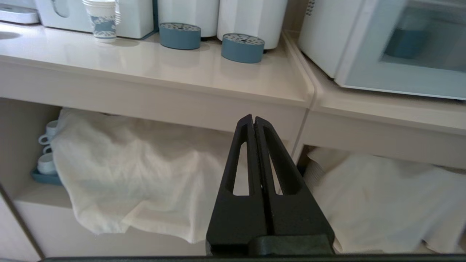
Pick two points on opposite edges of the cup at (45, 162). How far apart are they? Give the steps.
Real size ≈ 7.1 cm
Opposite edges: (43, 154), (48, 174)
Size in the image = √((48 - 43)² + (174 - 154)²) = 21 px
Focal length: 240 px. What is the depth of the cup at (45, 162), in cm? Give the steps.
Distance = focal length · real size / size in the image = 240 · 7.1 / 21 = 81.1 cm
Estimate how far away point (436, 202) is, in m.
0.724
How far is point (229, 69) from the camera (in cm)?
58.3
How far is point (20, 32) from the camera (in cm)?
60.4
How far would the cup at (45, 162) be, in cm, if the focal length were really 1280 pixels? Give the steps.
Distance = focal length · real size / size in the image = 1280 · 7.1 / 21 = 432.8 cm
